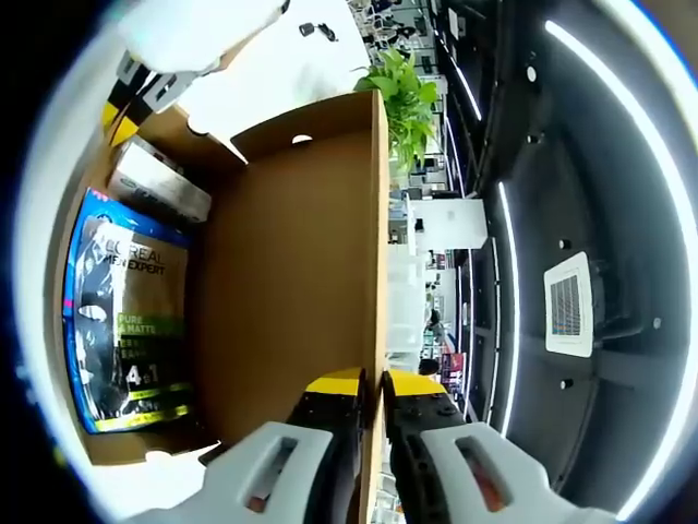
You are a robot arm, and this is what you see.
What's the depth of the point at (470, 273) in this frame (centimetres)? 506.2 centimetres
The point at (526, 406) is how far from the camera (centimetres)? 225.2 centimetres
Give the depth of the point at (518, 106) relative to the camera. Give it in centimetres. 243.1 centimetres
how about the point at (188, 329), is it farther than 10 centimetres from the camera yes
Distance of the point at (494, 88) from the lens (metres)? 2.801 metres
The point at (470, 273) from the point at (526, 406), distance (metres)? 3.378 metres
